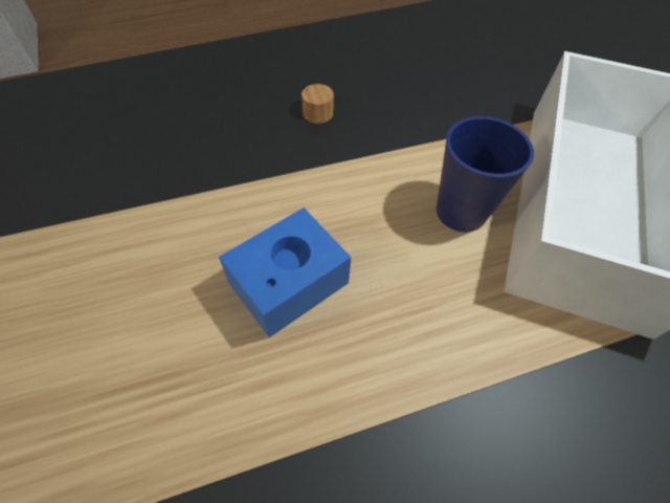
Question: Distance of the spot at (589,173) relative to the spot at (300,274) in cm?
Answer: around 31 centimeters

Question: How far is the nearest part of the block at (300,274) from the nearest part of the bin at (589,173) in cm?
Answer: around 13 centimeters

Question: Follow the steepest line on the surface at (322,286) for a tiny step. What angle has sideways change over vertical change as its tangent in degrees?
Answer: around 0 deg

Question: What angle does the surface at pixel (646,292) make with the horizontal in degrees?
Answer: around 90 deg

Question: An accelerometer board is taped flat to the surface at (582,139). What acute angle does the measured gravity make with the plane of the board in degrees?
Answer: around 90 deg

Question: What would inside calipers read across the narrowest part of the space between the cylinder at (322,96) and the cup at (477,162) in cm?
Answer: around 15 centimeters

